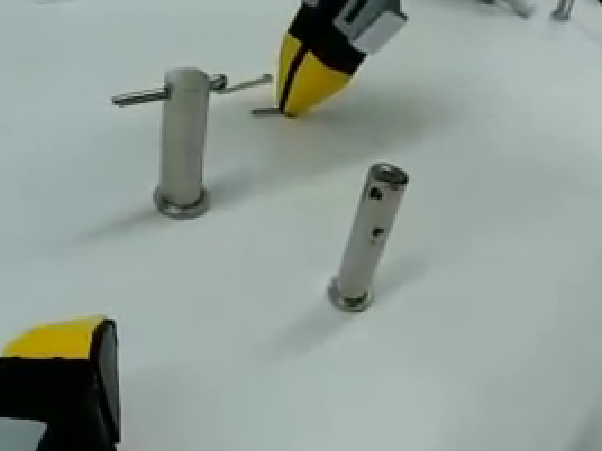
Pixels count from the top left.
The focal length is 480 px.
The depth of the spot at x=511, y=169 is 30.3 centimetres.
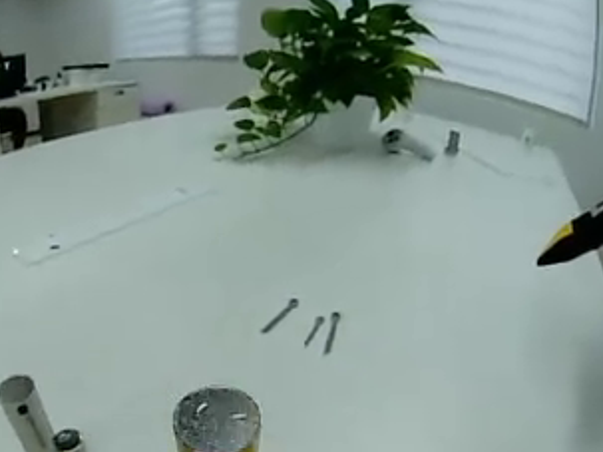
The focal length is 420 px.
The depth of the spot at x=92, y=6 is 365.4 centimetres.
